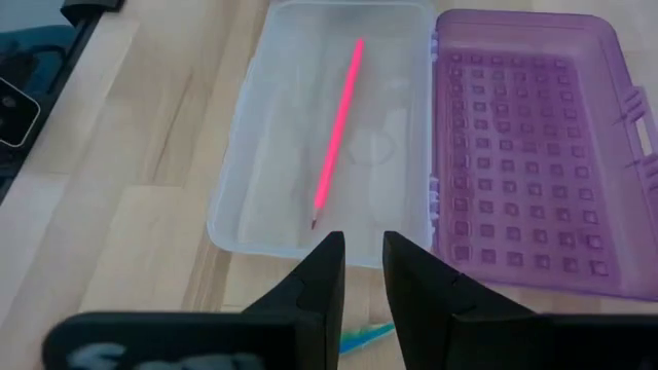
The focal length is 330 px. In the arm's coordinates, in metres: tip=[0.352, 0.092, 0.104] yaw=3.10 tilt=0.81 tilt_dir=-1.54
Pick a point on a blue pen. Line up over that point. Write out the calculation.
Blue pen: at (364, 334)
Spot straight below the gripper: (359, 294)
Offset right in the picture ≈ 0.002 m
Offset up in the picture ≈ -0.023 m
Picture right, in the arm's axes = (cos(yaw), sin(yaw)) = (cos(3.10), sin(3.10)) = (-0.999, 0.042)
Picture up, in the arm's axes = (-sin(yaw), cos(yaw)) = (-0.042, -0.999)
Move = offset right × picture right + offset up × picture up = 0.002 × (-0.999, 0.042) + (-0.023) × (-0.042, -0.999) = (-0.001, 0.023) m
Target = tip + move = (0.352, 0.092) + (-0.001, 0.023) = (0.351, 0.115) m
Distance to move = √((-0.001)² + 0.023²) = 0.023 m
Lined up before moving (within 0.02 m)? 0.023 ≥ 0.02, so no
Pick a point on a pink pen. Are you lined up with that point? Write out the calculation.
Pink pen: at (337, 128)
Spot straight below the gripper: (359, 294)
Offset right in the picture ≈ -0.013 m
Offset up in the picture ≈ 0.124 m
Picture right, in the arm's axes = (cos(yaw), sin(yaw)) = (cos(3.10), sin(3.10)) = (-0.999, 0.042)
Picture up, in the arm's axes = (-sin(yaw), cos(yaw)) = (-0.042, -0.999)
Move = offset right × picture right + offset up × picture up = -0.013 × (-0.999, 0.042) + 0.124 × (-0.042, -0.999) = (0.008, -0.124) m
Target = tip + move = (0.352, 0.092) + (0.008, -0.124) = (0.360, -0.032) m
Distance to move = √(0.008² + (-0.124)²) = 0.124 m
Lined up (within 0.02 m)? 0.124 ≥ 0.02, so no
